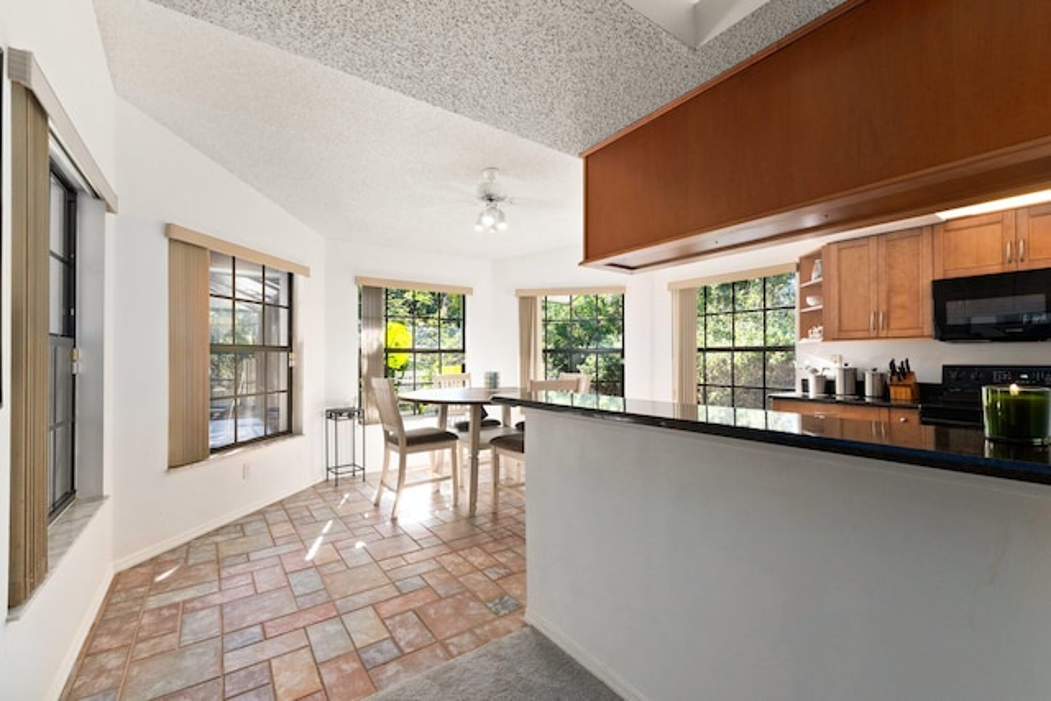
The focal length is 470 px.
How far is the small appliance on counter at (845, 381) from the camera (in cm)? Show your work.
Edge pixels: (844, 365), (844, 397)
Actual span ≈ 24.9 cm
Apparent span = 397 − 365 = 32 px
Distance from the camera = focal length × actual span / apparent span = 470 × 24.9 / 32 = 365.7 cm
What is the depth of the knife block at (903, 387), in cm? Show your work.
Edge pixels: (909, 372), (909, 405)
Actual span ≈ 22.9 cm
Apparent span = 405 − 372 = 33 px
Distance from the camera = focal length × actual span / apparent span = 470 × 22.9 / 33 = 326.2 cm
